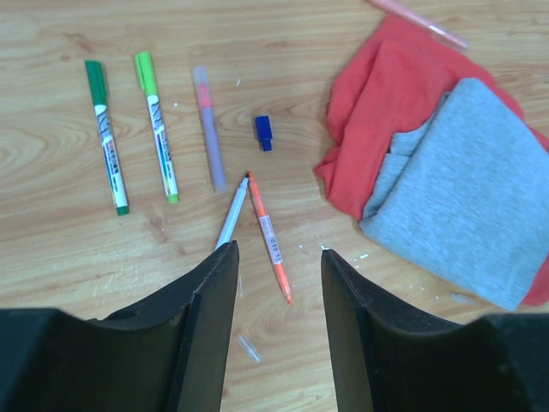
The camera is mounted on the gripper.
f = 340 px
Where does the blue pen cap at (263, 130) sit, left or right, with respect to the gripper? left
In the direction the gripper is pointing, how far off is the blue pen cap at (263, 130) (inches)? 7.2
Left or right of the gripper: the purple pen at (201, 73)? left
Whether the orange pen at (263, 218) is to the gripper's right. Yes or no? No.
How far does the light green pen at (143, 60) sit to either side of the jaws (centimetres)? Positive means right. -12.8
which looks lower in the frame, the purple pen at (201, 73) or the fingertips The fingertips.
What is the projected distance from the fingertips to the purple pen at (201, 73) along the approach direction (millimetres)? 217
